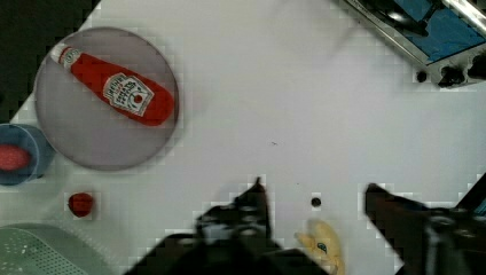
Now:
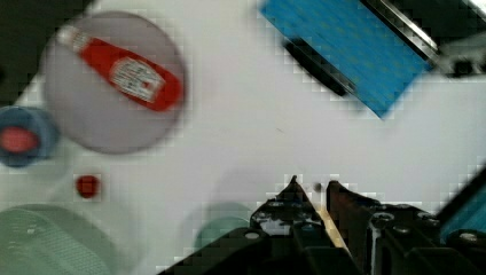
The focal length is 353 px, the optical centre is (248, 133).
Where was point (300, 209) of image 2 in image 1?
on the gripper
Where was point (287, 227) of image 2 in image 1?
on the gripper
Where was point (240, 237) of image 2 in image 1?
on the gripper
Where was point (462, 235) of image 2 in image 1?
on the gripper
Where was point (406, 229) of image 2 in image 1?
on the gripper
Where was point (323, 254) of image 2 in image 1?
on the gripper
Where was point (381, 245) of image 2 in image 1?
on the gripper
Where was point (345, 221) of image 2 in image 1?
on the gripper
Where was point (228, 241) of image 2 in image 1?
on the gripper
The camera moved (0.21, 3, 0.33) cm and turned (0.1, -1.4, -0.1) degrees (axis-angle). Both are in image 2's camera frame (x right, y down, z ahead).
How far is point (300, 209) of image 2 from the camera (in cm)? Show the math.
In image 1: it moves with the camera, so can't triangulate
Depth by eye ~ 13.3 cm
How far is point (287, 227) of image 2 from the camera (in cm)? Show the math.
In image 1: it moves with the camera, so can't triangulate
Depth by eye ~ 11.5 cm
